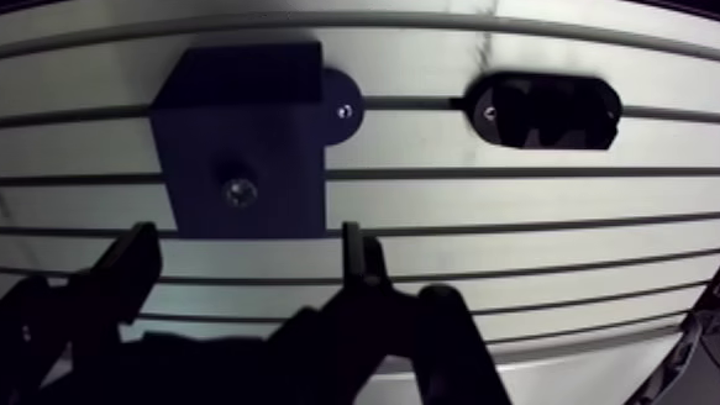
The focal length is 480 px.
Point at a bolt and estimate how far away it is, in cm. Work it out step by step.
Position in the image: (240, 192)
Endpoints: (224, 193), (257, 193)
Size in the image = 257 - 224 = 33 px
Physical size ≈ 1.5 cm
Depth = focal length * physical size / size in the image = 480 * 1.5 / 33 = 21.8 cm
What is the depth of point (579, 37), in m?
0.241
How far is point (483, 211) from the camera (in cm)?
31.7
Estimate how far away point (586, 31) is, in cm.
24.2
